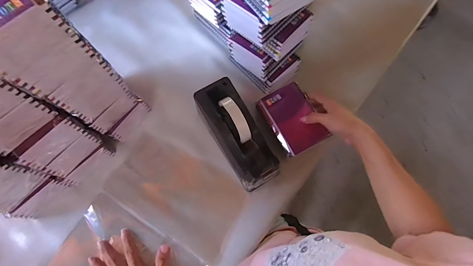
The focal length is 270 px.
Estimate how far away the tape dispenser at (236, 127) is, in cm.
52.2
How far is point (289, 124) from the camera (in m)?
0.52
